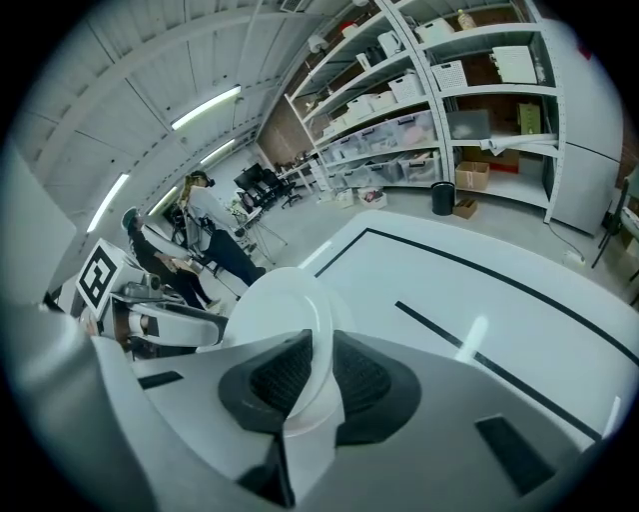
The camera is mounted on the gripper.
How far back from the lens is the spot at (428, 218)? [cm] 123 centimetres
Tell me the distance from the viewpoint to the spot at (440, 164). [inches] 42 inches
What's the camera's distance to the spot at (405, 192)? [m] 1.69 metres
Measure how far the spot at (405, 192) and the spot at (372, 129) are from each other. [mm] 857 millimetres
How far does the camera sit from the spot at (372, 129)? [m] 1.28 metres
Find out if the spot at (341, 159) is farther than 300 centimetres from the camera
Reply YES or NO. NO
